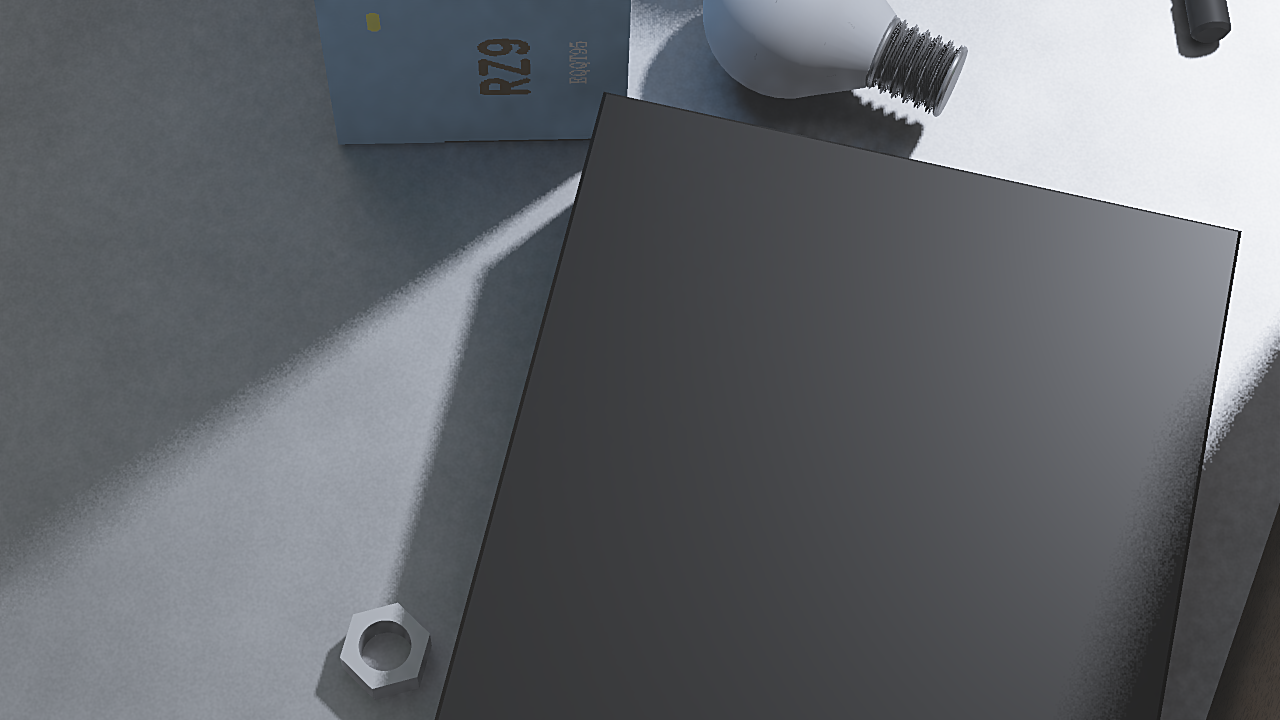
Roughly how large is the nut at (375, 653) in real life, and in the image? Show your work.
Actual span ≈ 1.8 cm
Endpoints: (342, 662), (430, 639)
Span in the image = √((430 − 342)² + (662 − 639)²) = 91 px
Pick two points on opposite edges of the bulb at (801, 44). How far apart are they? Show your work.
Actual span ≈ 5.5 cm
Endpoints: (705, 33), (963, 64)
Span in the image = √((963 − 705)² + (64 − 33)²) = 260 px
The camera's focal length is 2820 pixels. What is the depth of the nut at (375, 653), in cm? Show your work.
Distance = focal length × actual span / span in the image = 2820 × 1.8 / 91 = 55.8 cm
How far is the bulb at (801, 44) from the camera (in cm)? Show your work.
Distance = focal length × actual span / span in the image = 2820 × 5.5 / 260 = 59.7 cm
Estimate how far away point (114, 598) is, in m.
0.574
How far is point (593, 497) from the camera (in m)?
0.539
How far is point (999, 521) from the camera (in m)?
0.539
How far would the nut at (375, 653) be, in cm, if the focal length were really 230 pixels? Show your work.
Distance = focal length × actual span / span in the image = 230 × 1.8 / 91 = 4.5 cm
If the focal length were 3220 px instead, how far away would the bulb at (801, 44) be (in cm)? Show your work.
Distance = focal length × actual span / span in the image = 3220 × 5.5 / 260 = 68.1 cm
